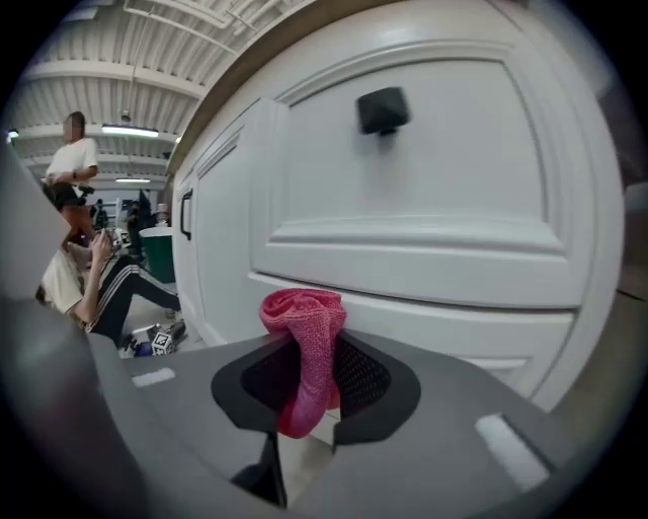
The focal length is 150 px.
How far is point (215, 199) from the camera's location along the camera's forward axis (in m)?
0.220

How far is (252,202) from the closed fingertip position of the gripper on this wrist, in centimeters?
14.6

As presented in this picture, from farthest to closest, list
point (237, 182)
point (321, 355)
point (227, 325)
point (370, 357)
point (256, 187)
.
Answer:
point (227, 325), point (237, 182), point (256, 187), point (321, 355), point (370, 357)

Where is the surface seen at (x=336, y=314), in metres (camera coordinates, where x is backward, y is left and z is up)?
(-0.098, -0.009, -0.039)

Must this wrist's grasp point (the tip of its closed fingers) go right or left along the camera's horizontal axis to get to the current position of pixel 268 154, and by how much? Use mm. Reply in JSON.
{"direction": "left", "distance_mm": 51}

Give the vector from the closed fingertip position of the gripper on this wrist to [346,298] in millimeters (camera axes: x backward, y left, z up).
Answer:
(-5, -25, 22)

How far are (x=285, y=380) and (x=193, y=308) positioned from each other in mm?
477

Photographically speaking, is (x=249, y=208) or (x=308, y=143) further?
(x=249, y=208)

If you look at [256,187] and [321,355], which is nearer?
[321,355]

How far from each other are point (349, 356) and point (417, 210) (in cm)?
9.7

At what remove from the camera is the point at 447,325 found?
7.7 centimetres

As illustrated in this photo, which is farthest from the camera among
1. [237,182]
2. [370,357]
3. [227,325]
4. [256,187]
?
[227,325]

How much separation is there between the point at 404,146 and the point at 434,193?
0.036 metres

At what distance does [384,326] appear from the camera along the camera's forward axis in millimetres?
99

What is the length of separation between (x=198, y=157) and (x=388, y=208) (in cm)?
44.5

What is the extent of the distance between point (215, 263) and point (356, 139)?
274 mm

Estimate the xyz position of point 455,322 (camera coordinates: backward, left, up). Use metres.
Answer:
(-0.074, -0.082, -0.041)

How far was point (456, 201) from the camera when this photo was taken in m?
0.070

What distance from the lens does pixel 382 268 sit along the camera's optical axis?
0.096 m

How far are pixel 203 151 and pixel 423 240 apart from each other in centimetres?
44.9

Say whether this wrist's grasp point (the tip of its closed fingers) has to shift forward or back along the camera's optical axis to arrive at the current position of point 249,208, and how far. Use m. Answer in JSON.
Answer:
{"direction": "forward", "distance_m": 0.057}

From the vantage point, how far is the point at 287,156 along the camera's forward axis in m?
0.128

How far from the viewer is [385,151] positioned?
8.7 centimetres

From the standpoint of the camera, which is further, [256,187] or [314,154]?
[256,187]

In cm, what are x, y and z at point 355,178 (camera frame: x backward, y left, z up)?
(-10.0, -2.3, 5.5)

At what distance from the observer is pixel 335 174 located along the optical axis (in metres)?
0.108

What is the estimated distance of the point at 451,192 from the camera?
71mm
